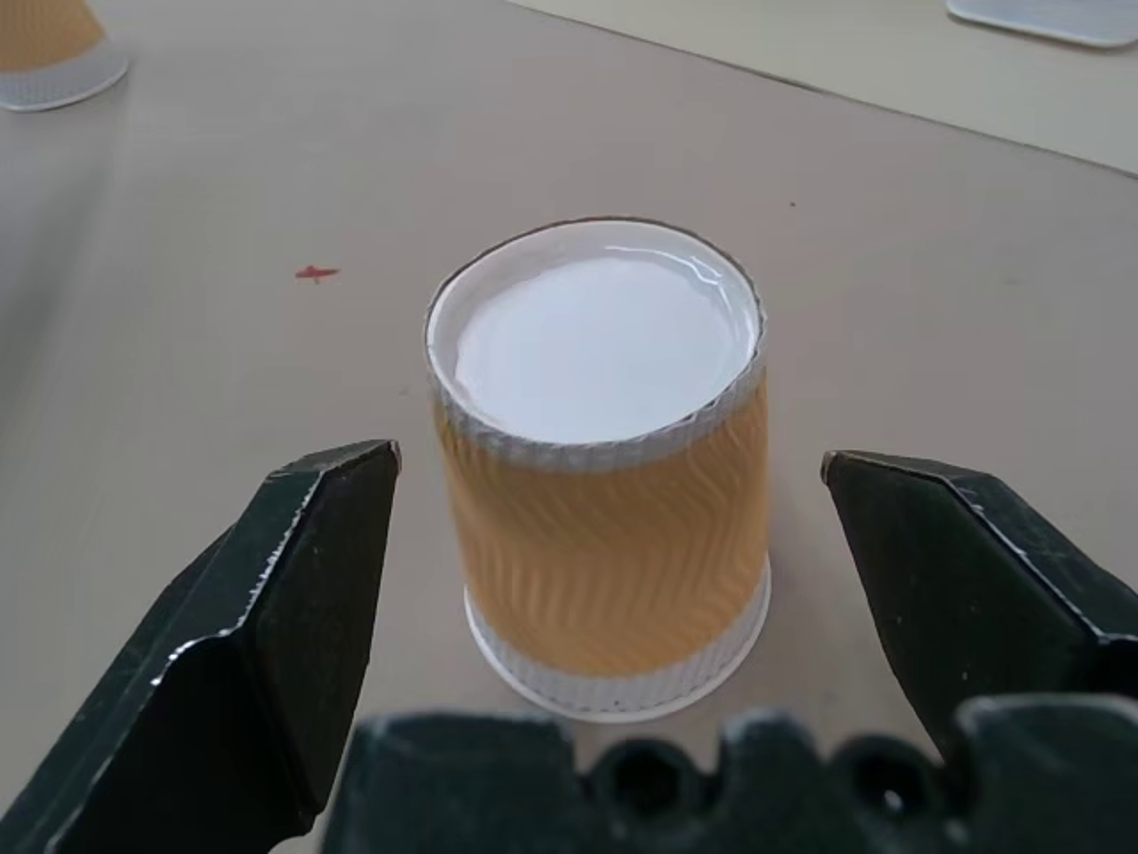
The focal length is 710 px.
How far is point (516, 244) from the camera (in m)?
0.13
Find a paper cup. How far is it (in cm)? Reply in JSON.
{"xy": [598, 346], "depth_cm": 11.5}
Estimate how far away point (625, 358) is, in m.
0.11
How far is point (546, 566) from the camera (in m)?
0.12
